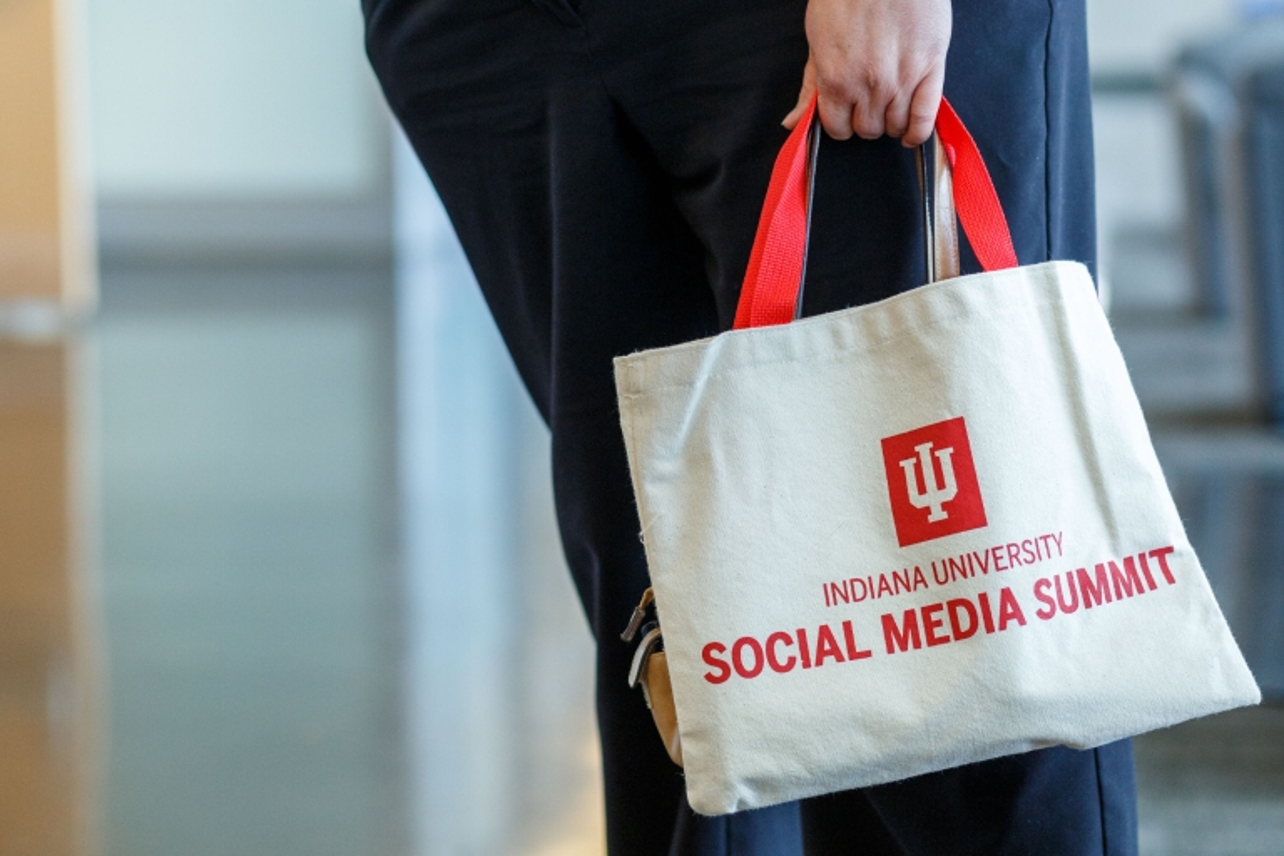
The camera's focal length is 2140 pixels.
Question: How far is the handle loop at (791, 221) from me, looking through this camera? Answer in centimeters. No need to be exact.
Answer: 132cm

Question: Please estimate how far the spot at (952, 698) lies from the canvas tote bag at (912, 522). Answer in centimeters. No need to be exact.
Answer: 11cm

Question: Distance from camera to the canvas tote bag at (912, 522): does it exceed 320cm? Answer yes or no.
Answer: no

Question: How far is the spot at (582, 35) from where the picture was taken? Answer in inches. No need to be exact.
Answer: 55in

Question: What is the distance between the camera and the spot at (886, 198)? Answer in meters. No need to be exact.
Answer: 1.37m

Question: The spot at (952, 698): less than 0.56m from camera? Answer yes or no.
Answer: no

